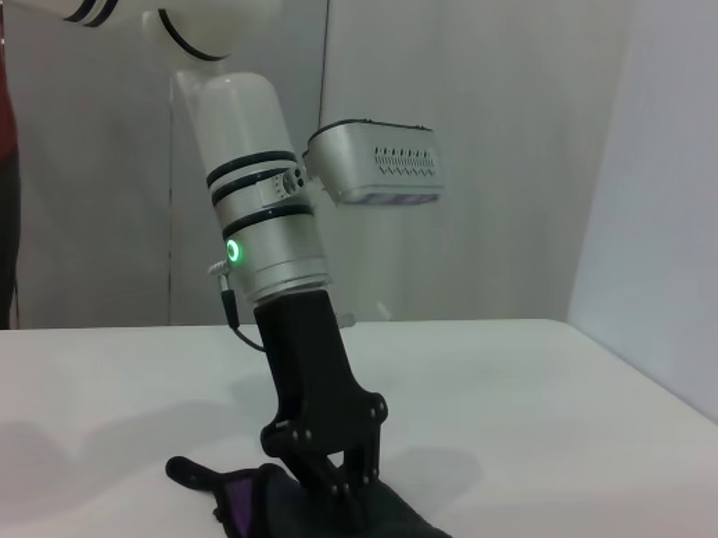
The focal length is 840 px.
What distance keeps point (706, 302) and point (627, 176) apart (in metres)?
0.152

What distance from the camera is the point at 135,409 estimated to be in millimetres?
609

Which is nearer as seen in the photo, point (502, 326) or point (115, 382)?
point (115, 382)

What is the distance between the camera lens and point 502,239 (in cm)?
127.9

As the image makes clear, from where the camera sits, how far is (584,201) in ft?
3.616

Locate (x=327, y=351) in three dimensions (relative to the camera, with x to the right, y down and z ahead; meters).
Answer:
(-0.018, 0.047, 0.473)

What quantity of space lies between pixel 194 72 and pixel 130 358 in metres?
0.281

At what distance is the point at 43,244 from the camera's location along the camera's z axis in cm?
197.2

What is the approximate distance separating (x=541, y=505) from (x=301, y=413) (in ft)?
0.638

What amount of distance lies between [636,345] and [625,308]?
0.038m

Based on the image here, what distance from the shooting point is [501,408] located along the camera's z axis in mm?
680

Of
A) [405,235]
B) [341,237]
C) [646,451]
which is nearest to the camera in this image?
[646,451]

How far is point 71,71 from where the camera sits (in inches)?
73.17

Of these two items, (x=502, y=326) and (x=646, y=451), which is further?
(x=502, y=326)

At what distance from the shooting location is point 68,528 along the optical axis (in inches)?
18.65

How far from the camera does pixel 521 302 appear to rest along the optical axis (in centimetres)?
124.0

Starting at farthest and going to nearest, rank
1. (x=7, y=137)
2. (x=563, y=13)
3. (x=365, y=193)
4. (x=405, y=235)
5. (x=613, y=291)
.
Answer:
(x=405, y=235) → (x=7, y=137) → (x=563, y=13) → (x=613, y=291) → (x=365, y=193)

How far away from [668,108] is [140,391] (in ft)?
1.667

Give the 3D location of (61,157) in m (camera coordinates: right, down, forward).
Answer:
(-0.673, -0.252, 1.913)

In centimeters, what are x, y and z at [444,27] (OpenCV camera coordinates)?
(14.4, -40.9, 144.0)

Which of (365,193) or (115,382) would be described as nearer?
(365,193)

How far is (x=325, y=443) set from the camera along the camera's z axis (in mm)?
459

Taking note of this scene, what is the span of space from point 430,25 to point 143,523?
1179 millimetres
